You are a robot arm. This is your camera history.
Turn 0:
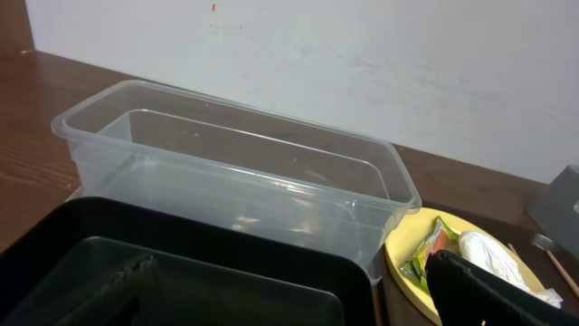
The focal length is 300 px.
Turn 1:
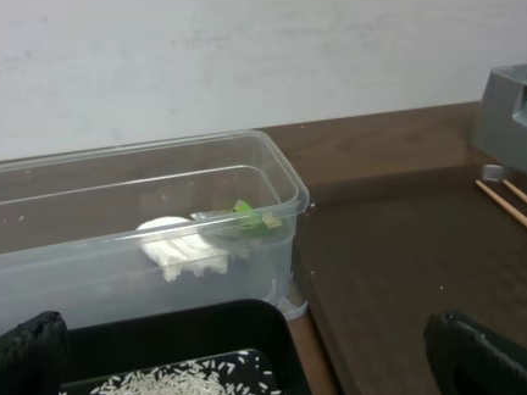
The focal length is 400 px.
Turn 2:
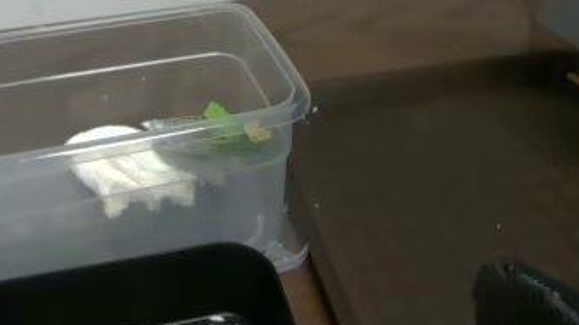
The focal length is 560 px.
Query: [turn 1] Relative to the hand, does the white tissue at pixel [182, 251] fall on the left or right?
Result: left
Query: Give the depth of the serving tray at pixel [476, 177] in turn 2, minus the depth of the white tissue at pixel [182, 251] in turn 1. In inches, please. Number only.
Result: 3.9
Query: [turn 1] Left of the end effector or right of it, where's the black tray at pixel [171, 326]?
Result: left
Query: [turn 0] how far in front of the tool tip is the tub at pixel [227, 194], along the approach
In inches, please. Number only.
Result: 5.8
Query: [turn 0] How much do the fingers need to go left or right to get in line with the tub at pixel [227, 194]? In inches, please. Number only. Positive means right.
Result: -2.2
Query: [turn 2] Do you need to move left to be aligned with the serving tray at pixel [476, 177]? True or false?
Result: false
